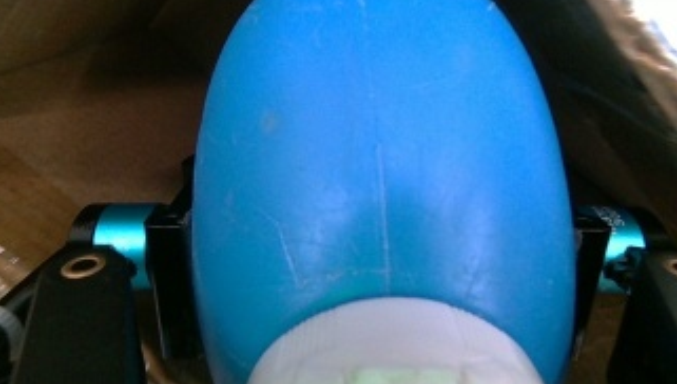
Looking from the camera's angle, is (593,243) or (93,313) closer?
(93,313)

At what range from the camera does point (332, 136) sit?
7.4 cm

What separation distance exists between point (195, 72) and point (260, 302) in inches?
6.16

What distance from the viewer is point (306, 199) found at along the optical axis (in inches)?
2.88

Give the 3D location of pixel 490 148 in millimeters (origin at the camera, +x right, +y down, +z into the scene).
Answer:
(25, -7, 76)

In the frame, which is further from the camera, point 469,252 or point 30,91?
point 30,91

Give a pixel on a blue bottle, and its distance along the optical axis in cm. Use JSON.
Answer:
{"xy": [376, 161], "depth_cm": 7.3}

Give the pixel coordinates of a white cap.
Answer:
(397, 366)

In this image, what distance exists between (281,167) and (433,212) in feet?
0.083

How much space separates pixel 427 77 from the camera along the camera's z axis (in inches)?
3.01

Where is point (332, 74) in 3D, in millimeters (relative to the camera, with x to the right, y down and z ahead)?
(-1, -20, 76)

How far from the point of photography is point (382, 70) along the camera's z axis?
76 mm

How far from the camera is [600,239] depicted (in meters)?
0.090

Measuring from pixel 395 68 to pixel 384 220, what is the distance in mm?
25

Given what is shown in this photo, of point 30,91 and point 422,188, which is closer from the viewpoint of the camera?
point 422,188

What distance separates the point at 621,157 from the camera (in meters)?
0.097

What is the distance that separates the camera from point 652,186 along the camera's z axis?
93 mm

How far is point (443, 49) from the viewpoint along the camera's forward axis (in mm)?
78

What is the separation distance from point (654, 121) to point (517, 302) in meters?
0.034
